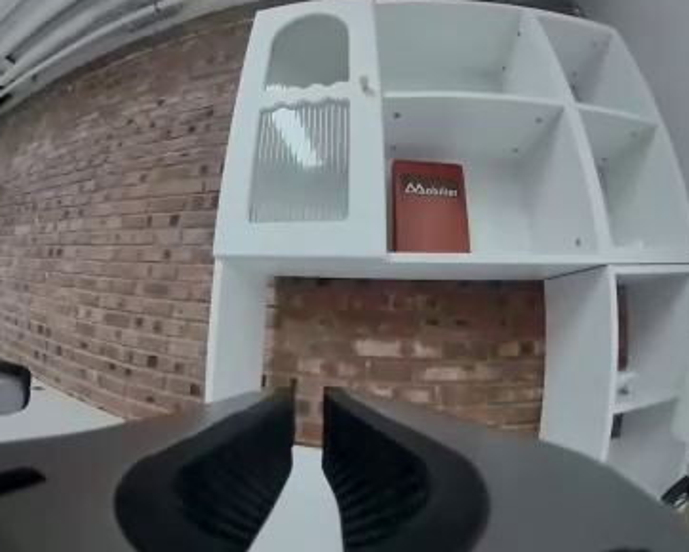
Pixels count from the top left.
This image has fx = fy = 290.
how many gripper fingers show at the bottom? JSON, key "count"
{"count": 2}
Say which is more distant from the camera: the surface at <193, 273> or the red book located at <433, 206>.
I think the surface at <193, 273>.
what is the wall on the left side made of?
It's a brick wall.
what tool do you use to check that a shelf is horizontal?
A spirit level
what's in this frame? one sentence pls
A gripper's dark fingers point toward a white shelving unit with a glass-paned door and a red book-like item on a shelf, set against a brick wall.
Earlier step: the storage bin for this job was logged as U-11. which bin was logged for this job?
The bin logged was U-11.
